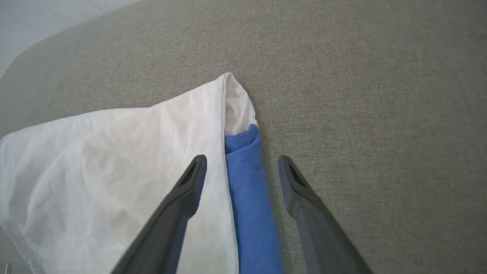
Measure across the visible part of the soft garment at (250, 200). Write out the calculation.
True size ≈ 3.0 cm
Edge pixels: (232, 203), (269, 198)
Size in pixels = √((269 − 232)² + (203 − 198)²) = 37 px
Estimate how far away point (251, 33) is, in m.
0.224
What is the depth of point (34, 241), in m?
0.225
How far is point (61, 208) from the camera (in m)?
0.214
